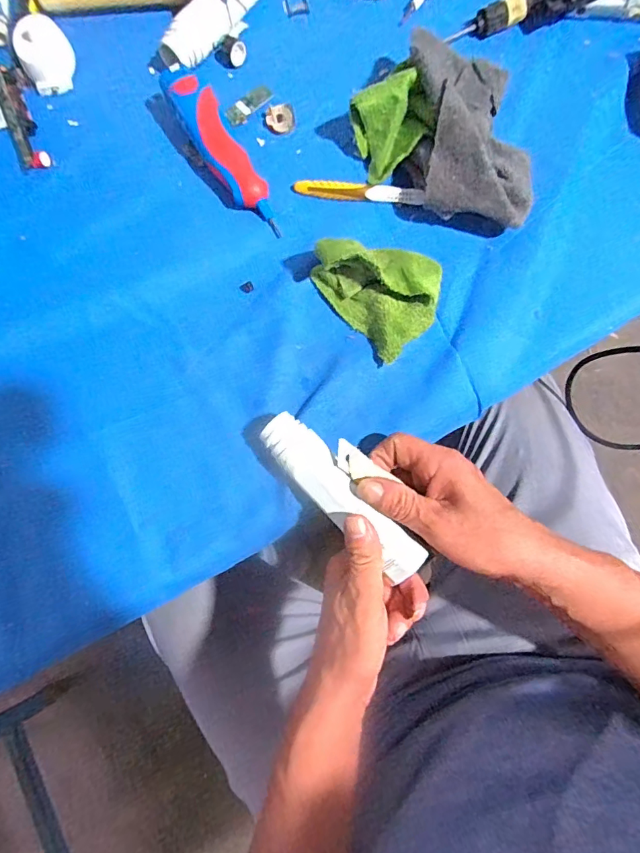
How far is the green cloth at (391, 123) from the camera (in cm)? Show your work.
Edges: (355, 93), (391, 176)
Real size ≈ 7.3 cm
Size in the image = √((391 - 355)² + (176 - 93)²) = 90 px
Focal length ≈ 450 px
Distance = focal length · real size / size in the image = 450 · 7.3 / 90 = 36.5 cm
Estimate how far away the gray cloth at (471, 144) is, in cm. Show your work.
Edges: (425, 29), (443, 217)
Real size ≈ 15.2 cm
Size in the image = √((443 - 425)² + (217 - 29)²) = 189 px
Distance = focal length · real size / size in the image = 450 · 15.2 / 189 = 36.2 cm
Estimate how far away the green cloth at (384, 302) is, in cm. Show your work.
Edges: (309, 276), (442, 276)
Real size ≈ 10.2 cm
Size in the image = 442 - 309 = 133 px
Distance = focal length · real size / size in the image = 450 · 10.2 / 133 = 34.5 cm
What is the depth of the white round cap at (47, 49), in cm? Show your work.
Edges: (25, 15), (64, 94)
Real size ≈ 7.8 cm
Size in the image = √((64 - 25)² + (94 - 15)²) = 88 px
Distance = focal length · real size / size in the image = 450 · 7.8 / 88 = 39.9 cm
